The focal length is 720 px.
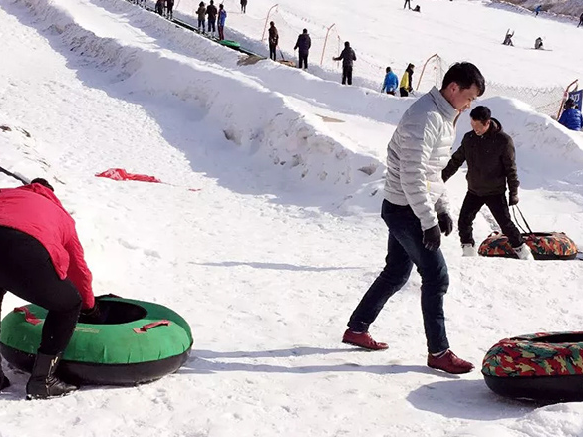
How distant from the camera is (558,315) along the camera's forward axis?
5.97m

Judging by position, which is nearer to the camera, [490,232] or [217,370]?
[217,370]

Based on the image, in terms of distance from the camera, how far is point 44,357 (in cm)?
368

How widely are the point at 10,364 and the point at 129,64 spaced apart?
1708cm

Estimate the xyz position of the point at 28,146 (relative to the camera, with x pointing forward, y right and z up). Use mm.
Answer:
(9719, -3517, 960)

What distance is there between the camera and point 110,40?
22.4 metres

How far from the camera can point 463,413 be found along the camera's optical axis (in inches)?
153

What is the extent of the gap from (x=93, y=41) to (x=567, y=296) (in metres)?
20.2

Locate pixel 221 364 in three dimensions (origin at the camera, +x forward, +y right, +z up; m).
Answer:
(4.54, -0.44, -0.93)

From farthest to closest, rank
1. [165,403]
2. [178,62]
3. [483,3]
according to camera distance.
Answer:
[483,3]
[178,62]
[165,403]

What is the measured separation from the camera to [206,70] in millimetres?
16820

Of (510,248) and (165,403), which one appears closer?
(165,403)

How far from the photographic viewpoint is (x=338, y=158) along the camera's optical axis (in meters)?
10.8

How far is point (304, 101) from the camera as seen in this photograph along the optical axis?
1814cm

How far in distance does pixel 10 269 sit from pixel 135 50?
18131 mm

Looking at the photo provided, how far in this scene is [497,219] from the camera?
7331mm

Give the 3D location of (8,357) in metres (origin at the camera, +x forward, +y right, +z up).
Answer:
(3.99, -1.55, -0.77)

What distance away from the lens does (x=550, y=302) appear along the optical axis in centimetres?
620

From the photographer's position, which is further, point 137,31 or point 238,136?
point 137,31

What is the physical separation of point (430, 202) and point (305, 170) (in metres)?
7.15

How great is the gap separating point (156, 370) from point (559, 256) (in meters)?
5.14

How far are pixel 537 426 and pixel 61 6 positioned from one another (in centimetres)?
3039

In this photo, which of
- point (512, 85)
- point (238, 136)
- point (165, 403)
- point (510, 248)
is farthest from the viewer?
point (512, 85)
